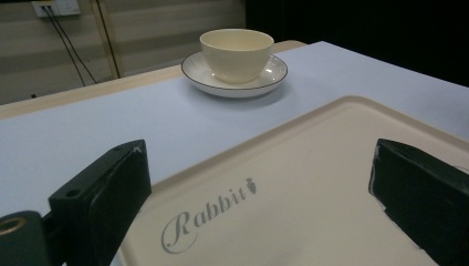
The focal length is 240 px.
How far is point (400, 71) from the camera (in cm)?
48.9
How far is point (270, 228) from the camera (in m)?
0.207
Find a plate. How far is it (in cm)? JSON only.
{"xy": [275, 68], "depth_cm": 43.2}
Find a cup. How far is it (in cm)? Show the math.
Position in the image: (247, 61)
Endpoints: (204, 56), (269, 56)
Apparent size = 269 - 204 = 65 px
Real size: about 10.2 cm
Distance from the camera = focal length * real size / apparent size = 240 * 10.2 / 65 = 37.7 cm
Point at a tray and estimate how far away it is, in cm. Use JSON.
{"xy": [272, 205], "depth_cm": 22.5}
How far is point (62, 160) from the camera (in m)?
0.270
